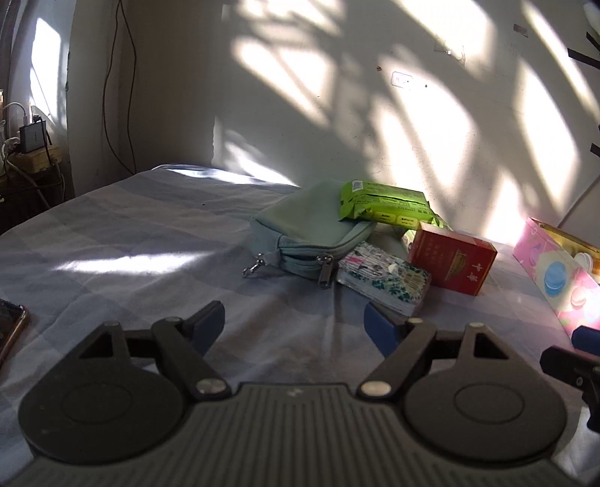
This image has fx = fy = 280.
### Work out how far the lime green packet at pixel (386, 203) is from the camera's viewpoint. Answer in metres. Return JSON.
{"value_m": 0.317}

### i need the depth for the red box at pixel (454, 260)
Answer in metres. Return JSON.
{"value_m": 0.247}

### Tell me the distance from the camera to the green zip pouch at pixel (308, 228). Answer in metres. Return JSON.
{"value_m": 0.277}

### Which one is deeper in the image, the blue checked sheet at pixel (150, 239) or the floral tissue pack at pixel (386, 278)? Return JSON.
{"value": "blue checked sheet"}

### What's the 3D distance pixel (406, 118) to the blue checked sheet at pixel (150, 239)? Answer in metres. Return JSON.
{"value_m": 0.401}

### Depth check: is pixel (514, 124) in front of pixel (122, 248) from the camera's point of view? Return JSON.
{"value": false}

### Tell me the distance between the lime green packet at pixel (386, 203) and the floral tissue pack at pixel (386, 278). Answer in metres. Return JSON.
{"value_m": 0.126}

